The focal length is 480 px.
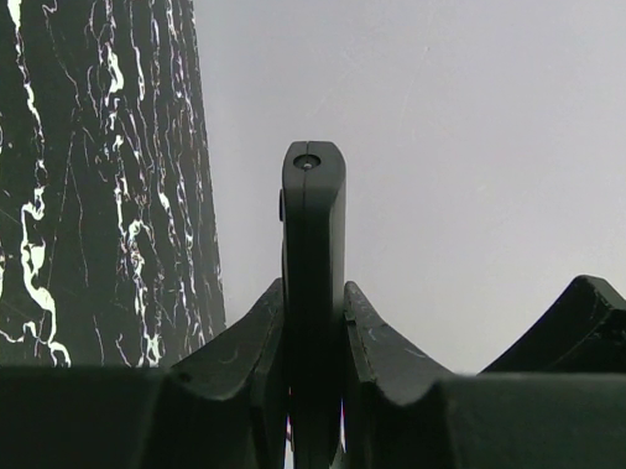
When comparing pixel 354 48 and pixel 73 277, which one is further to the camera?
pixel 354 48

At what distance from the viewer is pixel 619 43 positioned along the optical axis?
0.686m

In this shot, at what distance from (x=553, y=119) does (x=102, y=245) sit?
643 millimetres

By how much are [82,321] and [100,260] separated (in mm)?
52

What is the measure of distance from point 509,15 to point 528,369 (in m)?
0.681

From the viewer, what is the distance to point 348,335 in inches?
3.90

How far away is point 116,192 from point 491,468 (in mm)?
422

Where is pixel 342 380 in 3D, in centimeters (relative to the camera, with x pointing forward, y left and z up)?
(11.2, -0.7, -3.4)

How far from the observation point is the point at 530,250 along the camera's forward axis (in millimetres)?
728

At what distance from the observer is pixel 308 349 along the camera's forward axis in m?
0.103

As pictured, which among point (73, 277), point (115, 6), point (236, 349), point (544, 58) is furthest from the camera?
point (544, 58)

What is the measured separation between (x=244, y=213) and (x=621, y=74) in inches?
23.52

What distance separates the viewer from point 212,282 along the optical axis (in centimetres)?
65.5

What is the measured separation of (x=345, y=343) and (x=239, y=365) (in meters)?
0.027

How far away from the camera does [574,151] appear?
707 millimetres

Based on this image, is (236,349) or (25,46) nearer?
(236,349)

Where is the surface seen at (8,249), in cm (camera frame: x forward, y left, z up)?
(27.6, 17.4, -0.8)

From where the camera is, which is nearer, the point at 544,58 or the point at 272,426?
the point at 272,426

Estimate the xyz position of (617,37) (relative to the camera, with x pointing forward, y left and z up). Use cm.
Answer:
(68.5, -44.4, 28.7)

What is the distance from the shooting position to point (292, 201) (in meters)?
0.091

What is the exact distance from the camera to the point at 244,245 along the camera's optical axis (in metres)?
0.759

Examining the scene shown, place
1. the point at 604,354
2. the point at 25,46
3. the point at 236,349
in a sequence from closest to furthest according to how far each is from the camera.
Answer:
1. the point at 236,349
2. the point at 604,354
3. the point at 25,46

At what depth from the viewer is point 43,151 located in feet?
1.036
